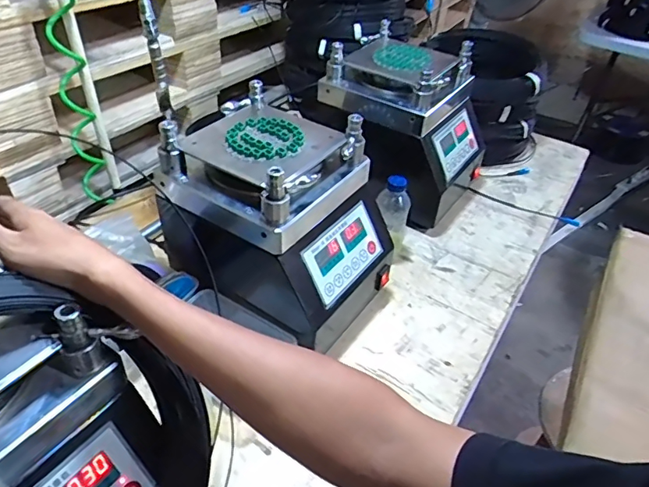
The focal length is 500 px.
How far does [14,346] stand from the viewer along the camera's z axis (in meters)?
0.396

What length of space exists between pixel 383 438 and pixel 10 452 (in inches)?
11.04

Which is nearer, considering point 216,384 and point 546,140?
point 216,384

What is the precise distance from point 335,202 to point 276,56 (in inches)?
31.27

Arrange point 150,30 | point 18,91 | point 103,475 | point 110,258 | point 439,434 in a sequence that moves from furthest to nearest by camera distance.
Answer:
point 18,91, point 150,30, point 103,475, point 110,258, point 439,434

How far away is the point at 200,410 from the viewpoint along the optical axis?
1.488ft

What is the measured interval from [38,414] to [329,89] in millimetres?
727

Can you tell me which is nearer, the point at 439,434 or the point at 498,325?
the point at 439,434

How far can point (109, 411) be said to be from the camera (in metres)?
0.449

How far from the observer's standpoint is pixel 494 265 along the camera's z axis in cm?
93.1

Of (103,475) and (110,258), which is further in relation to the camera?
(103,475)

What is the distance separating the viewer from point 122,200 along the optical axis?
39.74 inches

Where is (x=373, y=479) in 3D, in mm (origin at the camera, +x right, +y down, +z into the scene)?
(34, 163, 344)

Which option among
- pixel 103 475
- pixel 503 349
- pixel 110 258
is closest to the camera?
pixel 110 258

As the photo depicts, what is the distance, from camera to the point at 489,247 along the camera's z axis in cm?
97.1

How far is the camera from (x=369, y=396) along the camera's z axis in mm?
362

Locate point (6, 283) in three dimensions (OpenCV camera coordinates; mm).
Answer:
(-247, 31, 385)

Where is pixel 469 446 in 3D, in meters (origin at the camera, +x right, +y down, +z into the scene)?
(0.093, 0.131, 0.321)

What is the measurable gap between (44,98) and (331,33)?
0.636 m

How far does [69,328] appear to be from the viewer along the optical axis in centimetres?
39.4

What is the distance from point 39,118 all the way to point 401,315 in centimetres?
74.0

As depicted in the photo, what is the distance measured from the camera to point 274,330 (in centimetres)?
68.9

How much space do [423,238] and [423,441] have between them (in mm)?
664
